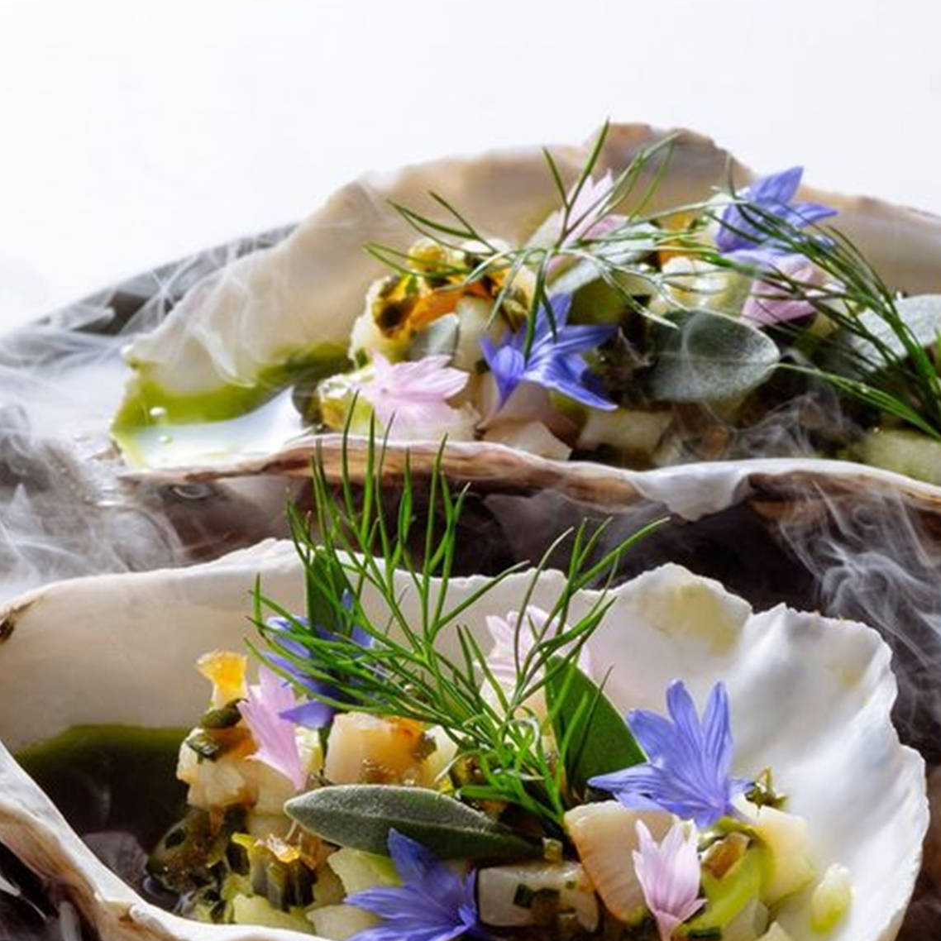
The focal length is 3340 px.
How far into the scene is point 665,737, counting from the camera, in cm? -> 35.7
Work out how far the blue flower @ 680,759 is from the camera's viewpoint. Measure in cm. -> 35.5
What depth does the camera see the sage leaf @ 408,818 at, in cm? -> 35.4
